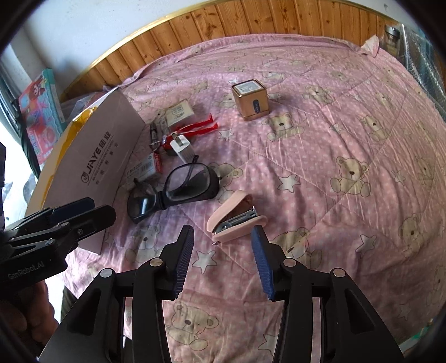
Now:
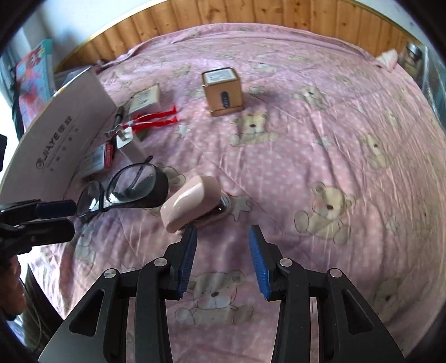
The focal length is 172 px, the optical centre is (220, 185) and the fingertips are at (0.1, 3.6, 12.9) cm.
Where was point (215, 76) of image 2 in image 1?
[245, 88]
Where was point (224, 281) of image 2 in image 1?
[295, 238]
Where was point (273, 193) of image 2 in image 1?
[311, 169]
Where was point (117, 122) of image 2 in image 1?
[154, 136]
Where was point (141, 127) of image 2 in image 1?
[187, 136]
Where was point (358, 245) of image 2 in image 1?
[378, 195]
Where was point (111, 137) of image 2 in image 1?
[156, 148]
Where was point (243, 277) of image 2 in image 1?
[308, 232]
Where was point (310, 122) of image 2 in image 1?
[322, 115]
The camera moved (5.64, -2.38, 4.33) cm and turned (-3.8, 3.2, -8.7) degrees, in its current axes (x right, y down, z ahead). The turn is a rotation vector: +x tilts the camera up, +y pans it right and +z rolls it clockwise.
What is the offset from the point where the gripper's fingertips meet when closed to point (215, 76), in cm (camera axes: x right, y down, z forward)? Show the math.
Same point in image 1: (245, 88)
Lens distortion: too large to triangulate
Depth ≈ 18.9 cm
Right of the camera ≈ -0.7 cm
Down from the camera ≈ -13.9 cm
Offset = (right, down, depth) − fingertips = (-0.7, -13.9, 18.9) − (0.1, 3.6, 12.9) = (-0.8, -17.5, 6.0) cm
Between the fingers? no
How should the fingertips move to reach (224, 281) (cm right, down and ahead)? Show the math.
Same point in image 1: (295, 238)
Lens distortion: too large to triangulate
Depth ≈ 12.3 cm
Right of the camera ≈ 0.3 cm
Down from the camera ≈ 7.8 cm
Offset = (right, down, depth) − fingertips = (0.3, 7.8, 12.3) − (0.1, 3.6, 12.9) = (0.2, 4.2, -0.6) cm
Between the fingers? no
